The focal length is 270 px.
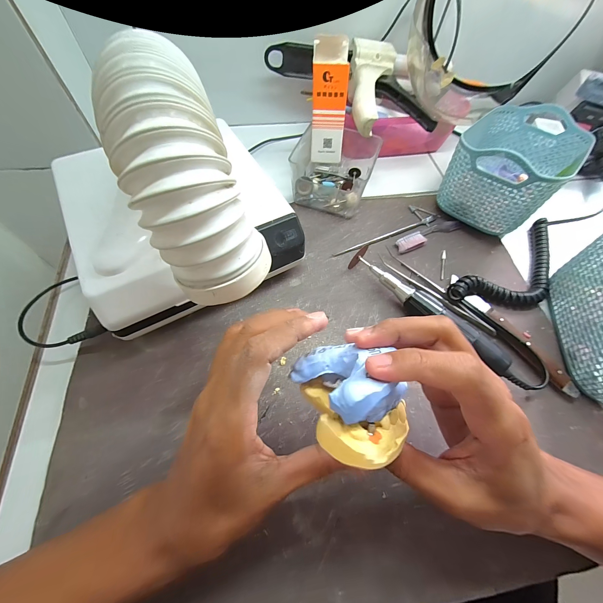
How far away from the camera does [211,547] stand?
0.478 ft

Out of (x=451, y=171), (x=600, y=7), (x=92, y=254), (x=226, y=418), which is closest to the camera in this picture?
(x=226, y=418)

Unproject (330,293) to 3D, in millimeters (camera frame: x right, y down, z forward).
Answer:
(32, -8, 298)

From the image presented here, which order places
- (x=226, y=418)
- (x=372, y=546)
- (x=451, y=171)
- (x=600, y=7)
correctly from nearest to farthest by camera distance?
(x=226, y=418) → (x=372, y=546) → (x=451, y=171) → (x=600, y=7)

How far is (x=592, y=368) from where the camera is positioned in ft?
0.790

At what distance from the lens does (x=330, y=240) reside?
0.335 m

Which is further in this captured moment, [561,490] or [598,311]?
[598,311]

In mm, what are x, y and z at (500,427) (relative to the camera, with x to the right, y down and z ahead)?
(95, 60, 128)

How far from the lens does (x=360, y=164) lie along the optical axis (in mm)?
364

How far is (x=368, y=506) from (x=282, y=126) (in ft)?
1.715

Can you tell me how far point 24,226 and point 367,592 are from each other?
666mm

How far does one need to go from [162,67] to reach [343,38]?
25.5 centimetres

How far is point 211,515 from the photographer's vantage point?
14.2 centimetres

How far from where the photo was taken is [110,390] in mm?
238

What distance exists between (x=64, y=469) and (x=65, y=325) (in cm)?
14.3

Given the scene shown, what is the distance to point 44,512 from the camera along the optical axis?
19.8 cm

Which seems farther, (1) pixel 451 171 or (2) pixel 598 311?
(1) pixel 451 171

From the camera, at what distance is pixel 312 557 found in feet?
0.637

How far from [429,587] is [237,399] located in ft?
0.674

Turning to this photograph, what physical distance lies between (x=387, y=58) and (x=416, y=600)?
55.5 centimetres

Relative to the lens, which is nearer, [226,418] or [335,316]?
[226,418]

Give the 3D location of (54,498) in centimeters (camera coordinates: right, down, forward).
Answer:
(-18.6, 14.8, 20.2)

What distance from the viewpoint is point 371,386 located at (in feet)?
0.401
